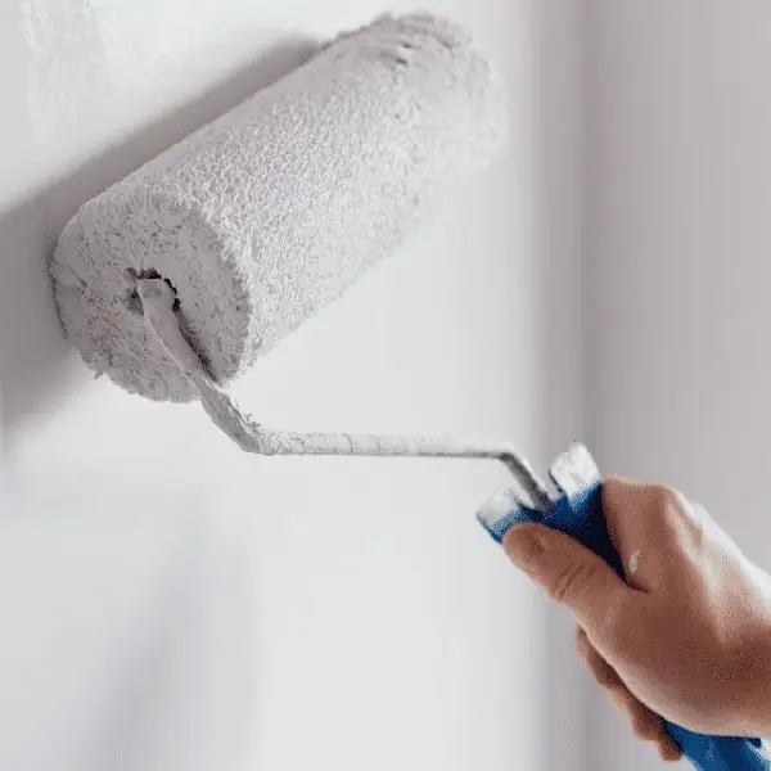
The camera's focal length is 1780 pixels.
- more distant of the spot at column 452, row 253 / the blue roller handle near column 599, row 541: The spot at column 452, row 253
- viewer distance to the spot at column 294, row 91: 28 inches
- farther item, the paint roller near column 279, row 226 vs the spot at column 230, row 535: The spot at column 230, row 535
- measured depth of the spot at column 73, row 334: 27 inches
- estimated 3D distance, the blue roller handle near column 599, row 541 to the paint roller near column 279, row 226: 8 inches
- the spot at column 230, row 535 / the spot at column 294, row 91 distance: 7 inches
